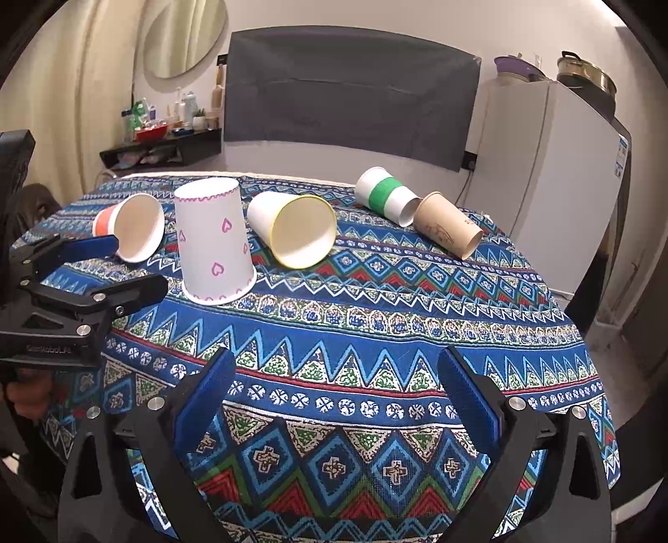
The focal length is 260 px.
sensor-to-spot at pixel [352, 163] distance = 108.7 cm
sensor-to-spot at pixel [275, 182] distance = 48.3 cm
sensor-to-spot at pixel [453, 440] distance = 12.7 cm
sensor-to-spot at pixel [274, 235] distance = 22.4 cm
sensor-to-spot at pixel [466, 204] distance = 106.3 cm
